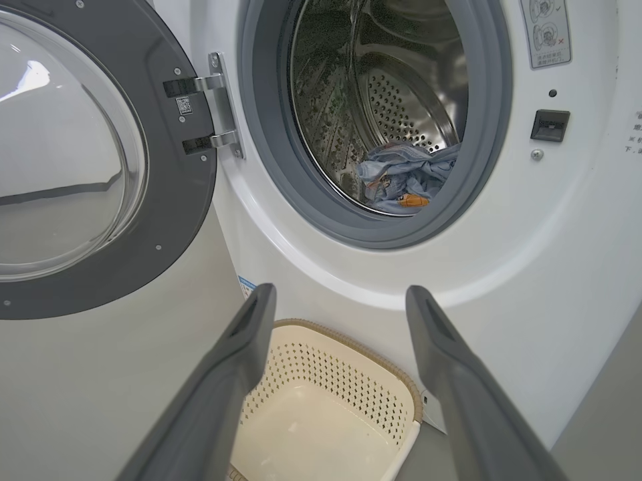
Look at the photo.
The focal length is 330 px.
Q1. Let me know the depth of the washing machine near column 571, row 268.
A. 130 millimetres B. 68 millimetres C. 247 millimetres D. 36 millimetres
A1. C

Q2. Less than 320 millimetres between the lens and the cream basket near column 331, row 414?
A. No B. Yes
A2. A

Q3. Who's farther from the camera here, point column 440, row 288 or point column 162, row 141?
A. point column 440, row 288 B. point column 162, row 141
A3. B

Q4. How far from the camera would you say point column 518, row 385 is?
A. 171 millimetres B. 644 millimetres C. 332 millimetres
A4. C

